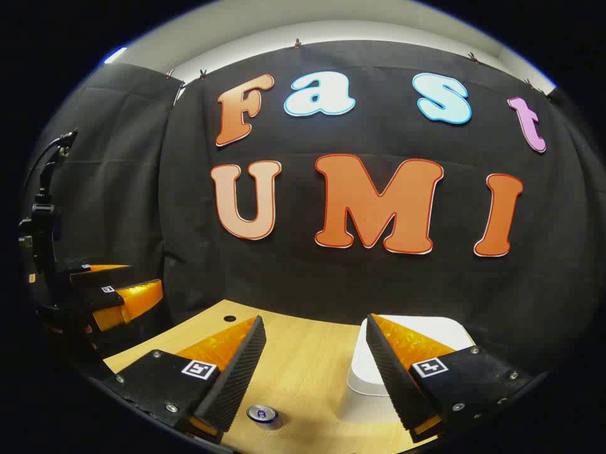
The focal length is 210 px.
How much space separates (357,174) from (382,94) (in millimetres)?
316

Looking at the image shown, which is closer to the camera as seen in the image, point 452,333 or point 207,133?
point 452,333

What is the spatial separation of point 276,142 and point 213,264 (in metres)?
0.625

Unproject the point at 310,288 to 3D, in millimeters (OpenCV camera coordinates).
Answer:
(27, 253, 706)

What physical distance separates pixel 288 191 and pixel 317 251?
0.238 meters

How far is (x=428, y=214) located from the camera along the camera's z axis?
49.6 centimetres

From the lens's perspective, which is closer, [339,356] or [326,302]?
[339,356]

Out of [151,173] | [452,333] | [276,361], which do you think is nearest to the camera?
[452,333]

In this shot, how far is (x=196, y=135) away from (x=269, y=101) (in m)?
0.367

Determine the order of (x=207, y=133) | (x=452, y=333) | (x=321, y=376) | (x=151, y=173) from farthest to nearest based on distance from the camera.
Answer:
(x=207, y=133) → (x=151, y=173) → (x=321, y=376) → (x=452, y=333)

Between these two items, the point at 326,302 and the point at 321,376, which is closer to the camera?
the point at 321,376

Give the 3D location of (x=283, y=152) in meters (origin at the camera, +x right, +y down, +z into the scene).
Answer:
(-0.063, -0.266, 0.603)

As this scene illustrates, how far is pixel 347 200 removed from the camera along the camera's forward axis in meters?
0.566

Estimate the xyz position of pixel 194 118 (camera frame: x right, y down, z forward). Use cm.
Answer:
(-49.1, -55.1, 67.9)

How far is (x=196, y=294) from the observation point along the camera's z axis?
774 millimetres

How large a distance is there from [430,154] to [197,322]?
104.6 centimetres

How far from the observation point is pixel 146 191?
1.948ft

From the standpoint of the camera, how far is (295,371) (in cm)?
43.9

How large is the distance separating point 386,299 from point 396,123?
2.120 ft

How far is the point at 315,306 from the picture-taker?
724 mm

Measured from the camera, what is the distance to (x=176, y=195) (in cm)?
70.0

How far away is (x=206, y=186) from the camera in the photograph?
2.513 ft

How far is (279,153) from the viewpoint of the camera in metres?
0.608
